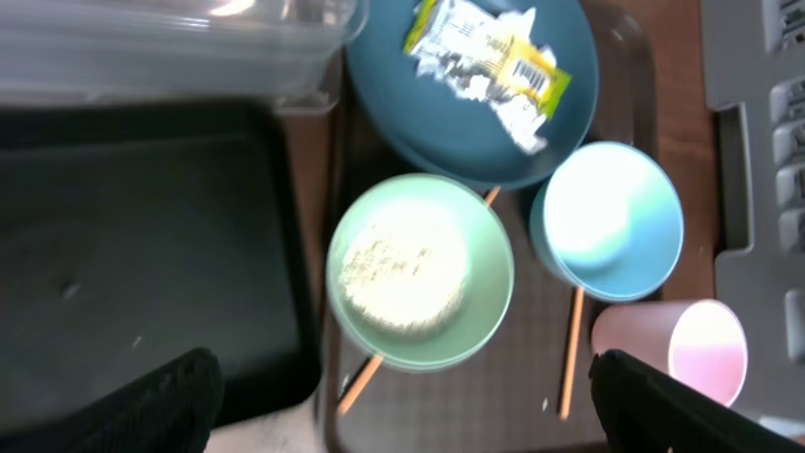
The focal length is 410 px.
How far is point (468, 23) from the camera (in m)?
0.291
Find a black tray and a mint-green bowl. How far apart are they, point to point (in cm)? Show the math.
Black tray: pixel (152, 266), depth ≈ 25.1 cm
Mint-green bowl: pixel (415, 194), depth ≈ 27.6 cm
Gap in the image plane ≈ 17.0 cm
Depth gap = 27.6 − 25.1 = 2.5 cm
Distance = √(gap in the image plane² + depth gap²) = √(17.0² + 2.5²) = 17.2 cm
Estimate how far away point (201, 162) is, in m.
0.266
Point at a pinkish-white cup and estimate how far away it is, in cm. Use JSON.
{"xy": [699, 359], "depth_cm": 30.5}
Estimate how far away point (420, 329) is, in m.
0.282
